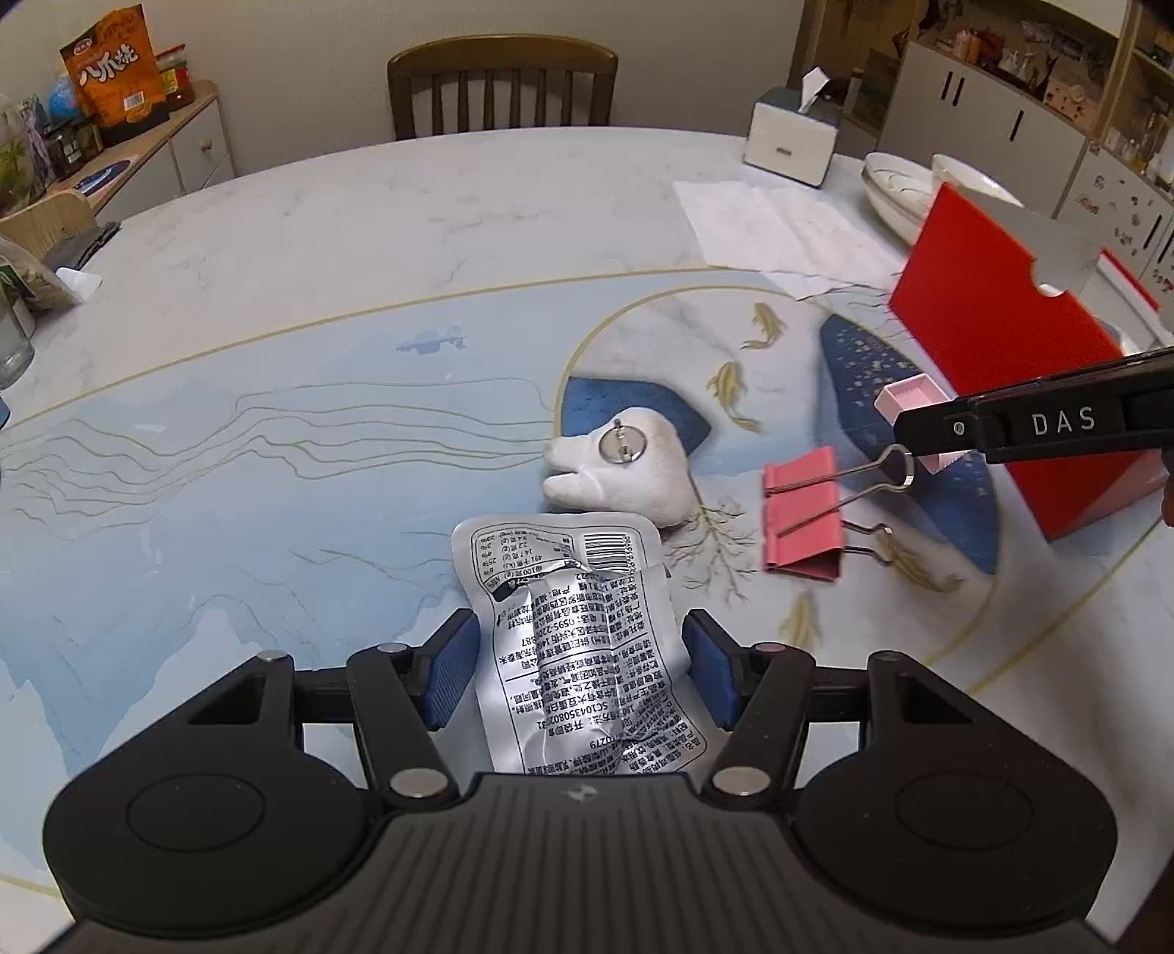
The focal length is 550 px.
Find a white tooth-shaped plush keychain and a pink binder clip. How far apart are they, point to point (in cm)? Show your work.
White tooth-shaped plush keychain: pixel (629, 465), depth ≈ 19.9 cm
Pink binder clip: pixel (805, 534), depth ≈ 20.5 cm
Gap in the image plane ≈ 7.6 cm
Depth gap = 20.5 - 19.9 = 0.6 cm
Straight-line distance = √(gap in the image plane² + depth gap²) = √(7.6² + 0.6²) = 7.6 cm
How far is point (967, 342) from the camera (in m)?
0.272
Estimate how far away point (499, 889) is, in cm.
4.1
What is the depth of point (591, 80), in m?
0.873
